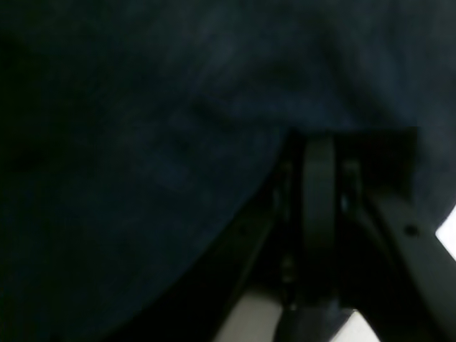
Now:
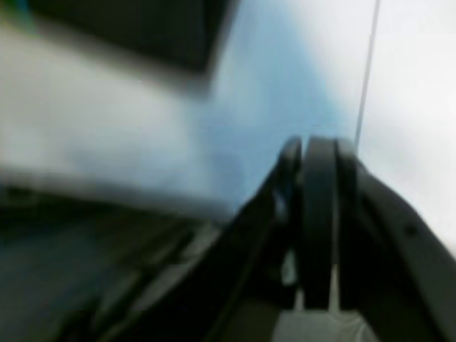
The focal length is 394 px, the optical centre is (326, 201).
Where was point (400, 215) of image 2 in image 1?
on the gripper
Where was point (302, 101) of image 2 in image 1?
out of view
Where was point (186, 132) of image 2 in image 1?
out of view
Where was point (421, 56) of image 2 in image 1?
out of view
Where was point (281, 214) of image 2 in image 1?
on the gripper
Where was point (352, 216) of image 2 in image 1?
on the gripper
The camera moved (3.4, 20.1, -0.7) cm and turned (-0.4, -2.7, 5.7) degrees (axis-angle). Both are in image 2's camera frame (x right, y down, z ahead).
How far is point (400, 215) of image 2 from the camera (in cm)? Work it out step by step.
In image 1: it moves with the camera, so can't triangulate
Depth ~ 8.5 cm
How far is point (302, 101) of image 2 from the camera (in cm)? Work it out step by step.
In image 1: out of view, so can't triangulate
Depth ~ 19.0 cm
